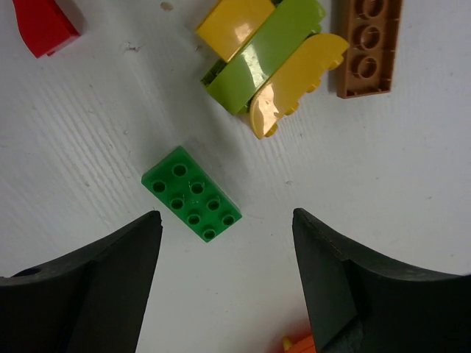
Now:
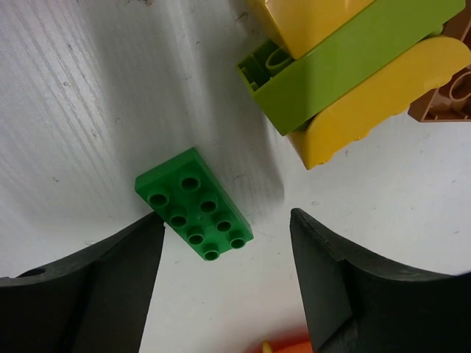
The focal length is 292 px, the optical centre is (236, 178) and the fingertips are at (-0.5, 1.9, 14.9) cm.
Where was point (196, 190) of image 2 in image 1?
[186, 175]
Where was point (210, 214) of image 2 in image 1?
[201, 196]
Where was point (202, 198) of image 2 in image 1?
[191, 183]
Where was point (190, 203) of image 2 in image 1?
[184, 188]
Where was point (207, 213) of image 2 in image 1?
[198, 195]
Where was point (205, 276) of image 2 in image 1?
[211, 261]
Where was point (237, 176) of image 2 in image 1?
[216, 164]
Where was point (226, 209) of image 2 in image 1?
[213, 191]
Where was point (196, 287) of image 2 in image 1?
[206, 274]
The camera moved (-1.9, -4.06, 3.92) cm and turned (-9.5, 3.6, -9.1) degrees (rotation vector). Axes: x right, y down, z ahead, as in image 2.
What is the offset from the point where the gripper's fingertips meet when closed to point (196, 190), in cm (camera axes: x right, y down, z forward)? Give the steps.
Match in image 1: (186, 175)
Lens distortion: small
With the camera's turn undone = (186, 175) rotated by (9.5, -3.6, 9.1) degrees = (171, 116)
Parallax in y = 116 − 190 = -74 px
Pixels from centre = 116 − 178 = -62 px
Depth = (focal length × move down − pixels from centre × move ahead) / parallax = (292 × (-4.06) − (-62) × 3.92) / (-74) = (-1185.52 − (-243.04)) / (-74) = -942.48 / (-74) = 12.7 cm
Right of the camera = (x − centre x) × depth / focal length = (196 − 236) × 12.7 / 292 = -1.7 cm
Down from the camera = (y − centre y) × depth / focal length = (190 − 178) × 12.7 / 292 = 0.5 cm
Offset = (right, down, depth) − fingertips = (-1.7, 0.5, 12.7) − (-0.5, 1.9, 14.9) = (-1.2, -1.4, -2.2) cm
If I closed now, would that point be between the fingertips? no
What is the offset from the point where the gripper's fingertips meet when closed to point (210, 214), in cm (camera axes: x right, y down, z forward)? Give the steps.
Match in image 1: (201, 196)
Lens distortion: small
With the camera's turn undone = (201, 196) rotated by (9.5, -3.6, 9.1) degrees = (183, 140)
Parallax in y = 140 − 214 = -74 px
Pixels from centre = 140 − 178 = -38 px
Depth = (focal length × move down − pixels from centre × move ahead) / parallax = (292 × (-4.06) − (-38) × 3.92) / (-74) = (-1185.52 − (-148.96)) / (-74) = -1036.56 / (-74) = 14.0 cm
Right of the camera = (x − centre x) × depth / focal length = (210 − 236) × 14.0 / 292 = -1.2 cm
Down from the camera = (y − centre y) × depth / focal length = (214 − 178) × 14.0 / 292 = 1.7 cm
Offset = (right, down, depth) − fingertips = (-1.2, 1.7, 14.0) − (-0.5, 1.9, 14.9) = (-0.7, -0.2, -0.9) cm
If I closed now, would that point be between the fingertips? yes
